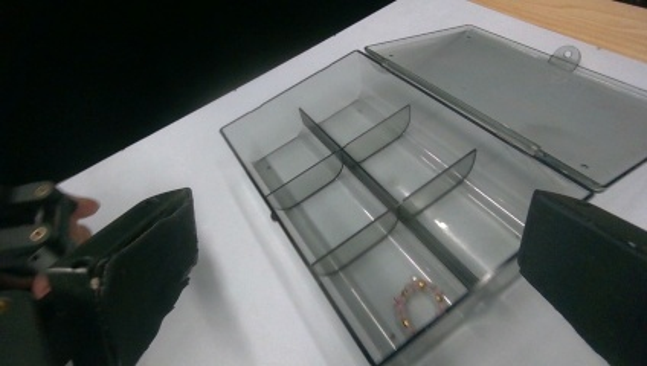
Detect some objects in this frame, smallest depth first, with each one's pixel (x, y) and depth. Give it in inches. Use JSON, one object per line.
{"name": "beaded bracelet", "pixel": [415, 285], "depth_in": 7.1}
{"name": "clear plastic compartment box", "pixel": [405, 174], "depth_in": 8.9}

